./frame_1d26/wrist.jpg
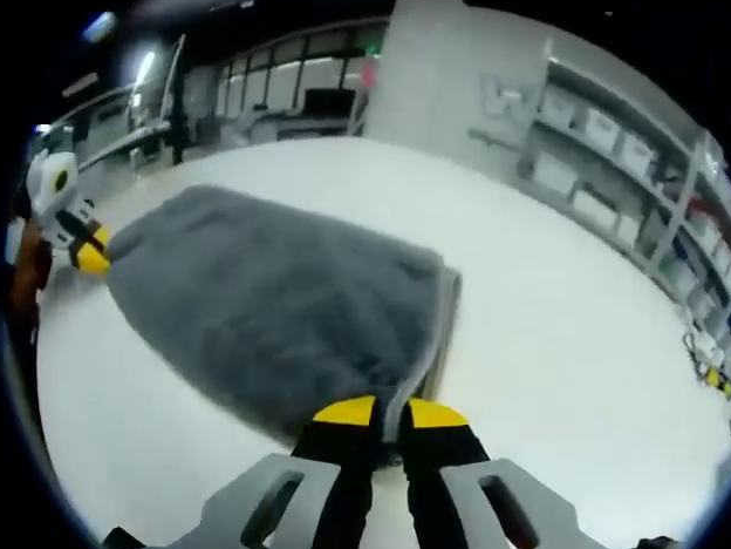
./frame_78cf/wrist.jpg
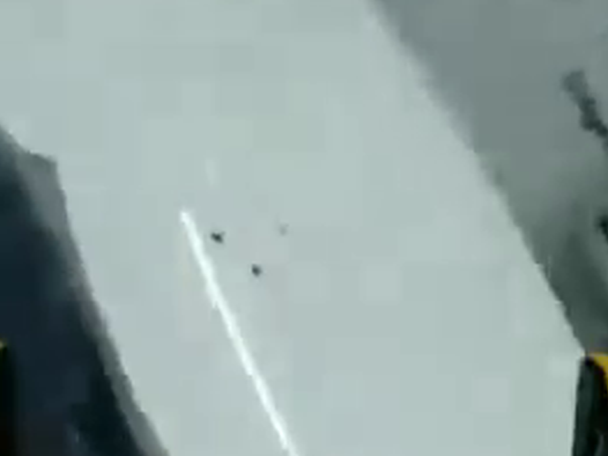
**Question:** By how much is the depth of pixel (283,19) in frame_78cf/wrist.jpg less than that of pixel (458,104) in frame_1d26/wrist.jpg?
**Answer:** 4.8 feet

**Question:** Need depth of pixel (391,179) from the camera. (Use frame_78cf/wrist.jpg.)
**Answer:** 1.7 feet

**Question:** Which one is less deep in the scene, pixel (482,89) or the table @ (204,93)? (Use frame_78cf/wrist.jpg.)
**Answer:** The table @ (204,93)

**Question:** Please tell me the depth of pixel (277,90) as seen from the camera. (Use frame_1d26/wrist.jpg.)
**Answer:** 11.4 feet

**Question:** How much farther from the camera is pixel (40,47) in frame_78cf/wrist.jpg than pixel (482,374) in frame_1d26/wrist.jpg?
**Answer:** 0.4 feet

